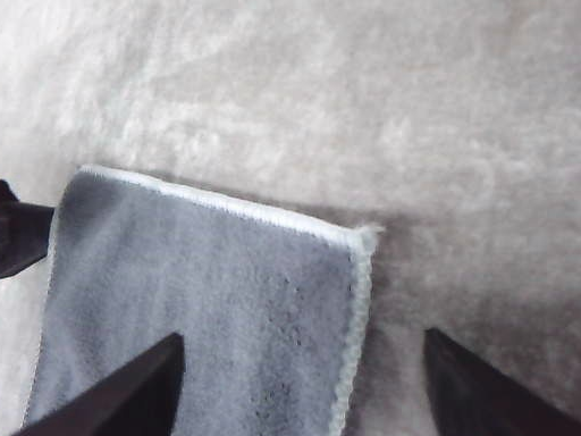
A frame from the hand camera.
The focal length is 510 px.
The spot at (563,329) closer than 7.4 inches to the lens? yes
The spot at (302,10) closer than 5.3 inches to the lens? no
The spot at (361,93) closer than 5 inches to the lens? no
